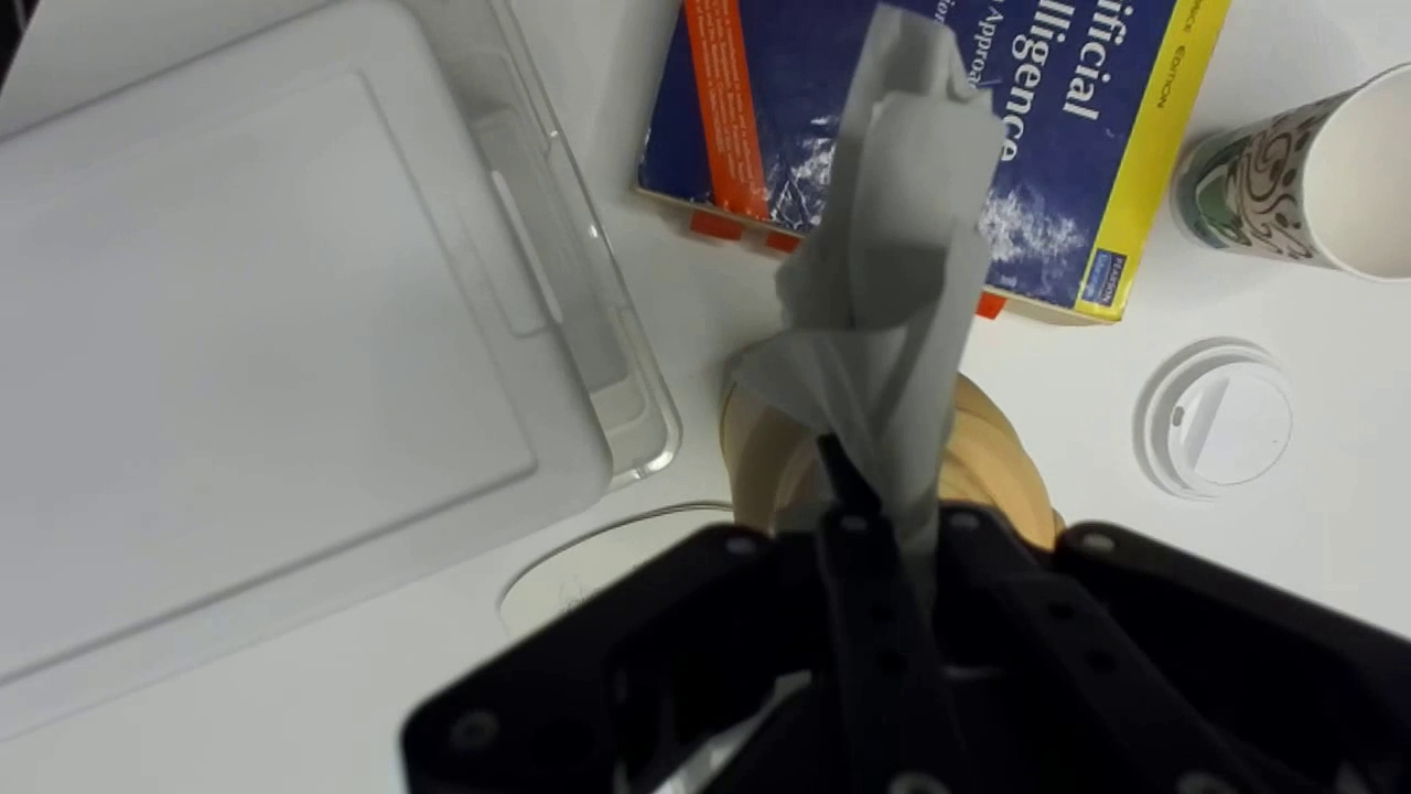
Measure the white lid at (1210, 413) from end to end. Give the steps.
Real size: about 7.9 cm
Opposite edges: (1180, 354), (1245, 483)
Size in the image = sqrt((1245 - 1180)^2 + (483 - 354)^2) = 144 px
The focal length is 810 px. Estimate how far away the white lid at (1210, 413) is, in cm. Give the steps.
Depth = focal length * real size / size in the image = 810 * 7.9 / 144 = 44.4 cm
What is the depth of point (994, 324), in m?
0.431
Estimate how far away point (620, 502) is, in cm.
44.1
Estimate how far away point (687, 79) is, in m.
0.365
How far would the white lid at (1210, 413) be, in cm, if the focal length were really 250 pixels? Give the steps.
Depth = focal length * real size / size in the image = 250 * 7.9 / 144 = 13.7 cm
